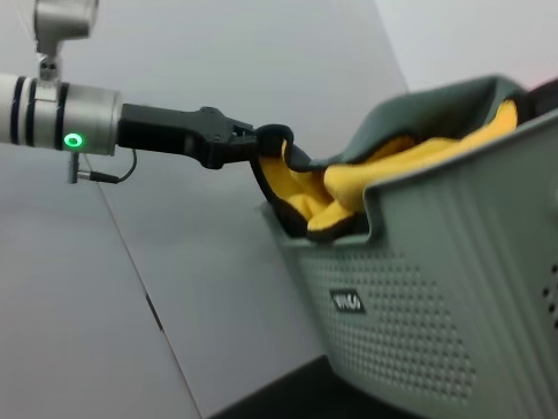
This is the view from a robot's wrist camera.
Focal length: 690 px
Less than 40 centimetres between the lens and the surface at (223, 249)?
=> no
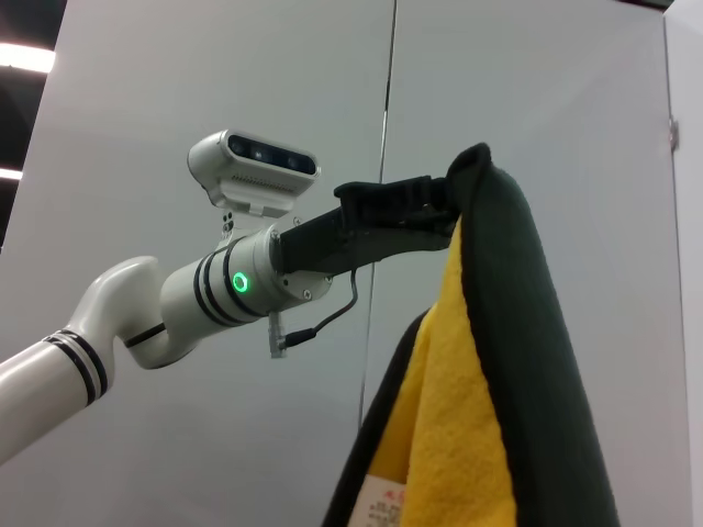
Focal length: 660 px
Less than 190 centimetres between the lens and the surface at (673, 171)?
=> yes
